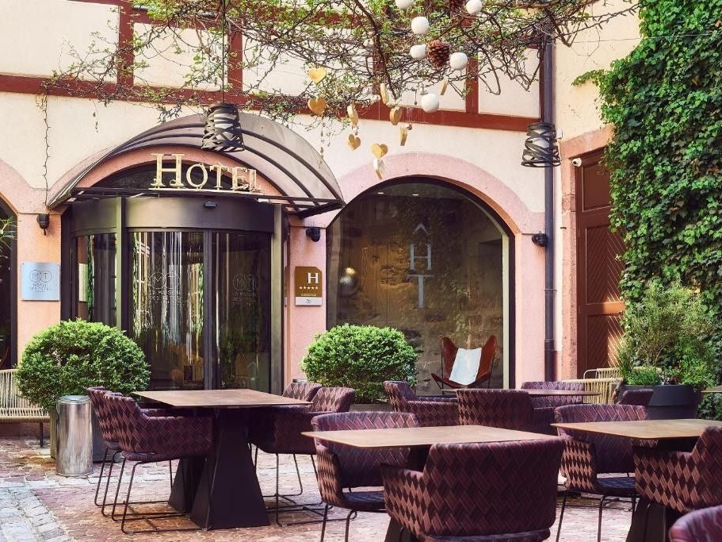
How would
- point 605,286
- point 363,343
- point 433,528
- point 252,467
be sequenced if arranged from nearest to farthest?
1. point 433,528
2. point 252,467
3. point 363,343
4. point 605,286

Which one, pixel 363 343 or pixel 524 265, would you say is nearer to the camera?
pixel 363 343

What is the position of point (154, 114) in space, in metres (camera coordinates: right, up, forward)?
(-2.31, 1.74, 11.72)

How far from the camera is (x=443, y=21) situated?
721 centimetres

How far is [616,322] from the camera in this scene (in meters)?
12.5

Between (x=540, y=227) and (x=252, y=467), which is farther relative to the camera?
(x=540, y=227)

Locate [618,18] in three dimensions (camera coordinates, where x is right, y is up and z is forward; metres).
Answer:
(3.02, 2.95, 12.35)

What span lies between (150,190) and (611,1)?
5976 millimetres

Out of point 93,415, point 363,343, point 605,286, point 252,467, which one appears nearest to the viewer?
point 252,467

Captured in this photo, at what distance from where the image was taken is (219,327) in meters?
11.1

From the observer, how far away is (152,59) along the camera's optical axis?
1177 cm

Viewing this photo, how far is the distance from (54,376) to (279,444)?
126 inches

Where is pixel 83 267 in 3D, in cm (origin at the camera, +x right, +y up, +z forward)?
(-297, 3, 1125)

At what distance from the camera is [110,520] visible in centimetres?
651

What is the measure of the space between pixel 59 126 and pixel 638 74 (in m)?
6.41

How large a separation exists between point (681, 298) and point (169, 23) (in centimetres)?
634

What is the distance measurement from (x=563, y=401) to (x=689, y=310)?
308cm

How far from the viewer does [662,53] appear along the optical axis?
37.5ft

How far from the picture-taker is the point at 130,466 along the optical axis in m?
8.89

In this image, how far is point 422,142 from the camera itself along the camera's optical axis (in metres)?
12.9

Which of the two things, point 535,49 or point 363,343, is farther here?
point 535,49

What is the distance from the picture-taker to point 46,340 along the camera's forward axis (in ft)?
30.3

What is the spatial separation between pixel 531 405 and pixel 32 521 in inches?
128
